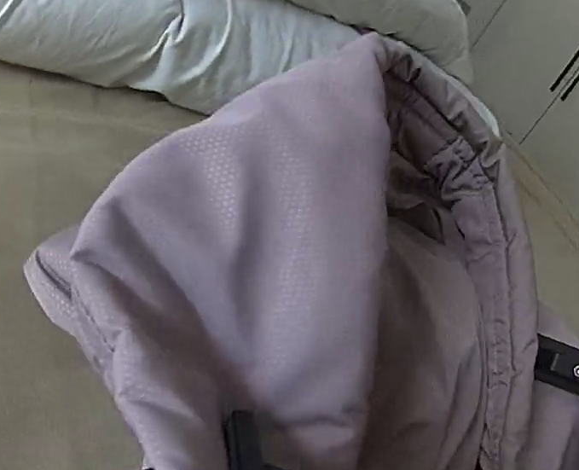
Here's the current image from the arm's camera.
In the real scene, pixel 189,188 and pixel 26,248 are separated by 7.6 in, point to point.
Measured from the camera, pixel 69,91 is 17.0 in away.
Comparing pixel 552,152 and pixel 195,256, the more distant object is pixel 552,152.
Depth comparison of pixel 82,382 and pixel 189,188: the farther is pixel 82,382.
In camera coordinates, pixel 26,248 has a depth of 11.0 in.
